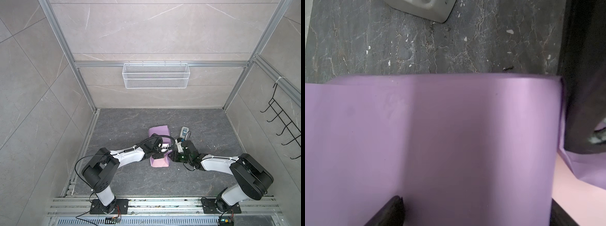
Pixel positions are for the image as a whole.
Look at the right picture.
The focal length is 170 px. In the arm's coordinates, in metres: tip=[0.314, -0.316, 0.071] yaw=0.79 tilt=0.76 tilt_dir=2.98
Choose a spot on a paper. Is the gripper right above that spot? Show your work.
Paper: at (437, 128)
Going straight down, the gripper lands at: (469, 209)
Gap right in the image ≈ -0.006 m
Gap up in the image ≈ 0.040 m
Image right, in the arm's axes = (cos(yaw), sin(yaw)) = (cos(0.79), sin(0.79)) = (0.704, 0.710)
Image up, in the arm's axes = (-sin(yaw), cos(yaw)) = (-0.710, 0.704)
Move = gap right × image right + gap up × image up = -0.006 × (0.704, 0.710) + 0.040 × (-0.710, 0.704) = (-0.033, 0.024) m
Target = tip + move = (0.314, -0.316) + (-0.033, 0.024) = (0.281, -0.292) m
Length of the move = √((-0.033)² + 0.024²) = 0.041 m
Lined up (within 0.02 m)? 0.041 ≥ 0.02, so no
